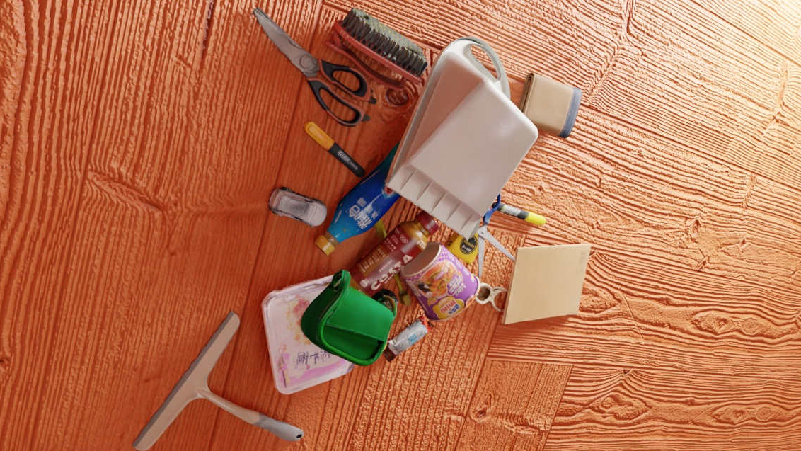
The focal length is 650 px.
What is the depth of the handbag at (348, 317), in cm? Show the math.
Edge pixels: (313, 299), (382, 352)
Physical size parallel to the image plane ≈ 13.0 cm
Size in pixels = √((382 - 313)² + (352 - 299)²) = 87 px
Depth = focal length × physical size / size in pixels = 650 × 13.0 / 87 = 97.1 cm
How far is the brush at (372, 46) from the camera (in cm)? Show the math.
Edge pixels: (334, 25), (422, 81)
Physical size parallel to the image plane ≈ 14.8 cm
Size in pixels = √((422 - 334)² + (81 - 25)²) = 104 px
Depth = focal length × physical size / size in pixels = 650 × 14.8 / 104 = 92.5 cm
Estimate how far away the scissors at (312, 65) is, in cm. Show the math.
Edge pixels: (258, 7), (369, 119)
Physical size parallel to the image plane ≈ 22.1 cm
Size in pixels = √((369 - 258)² + (119 - 7)²) = 158 px
Depth = focal length × physical size / size in pixels = 650 × 22.1 / 158 = 90.9 cm
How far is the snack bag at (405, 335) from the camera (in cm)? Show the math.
Edge pixels: (384, 356), (429, 320)
Physical size parallel to the image plane ≈ 10.0 cm
Size in pixels = √((429 - 384)² + (356 - 320)²) = 58 px
Depth = focal length × physical size / size in pixels = 650 × 10.0 / 58 = 112.1 cm
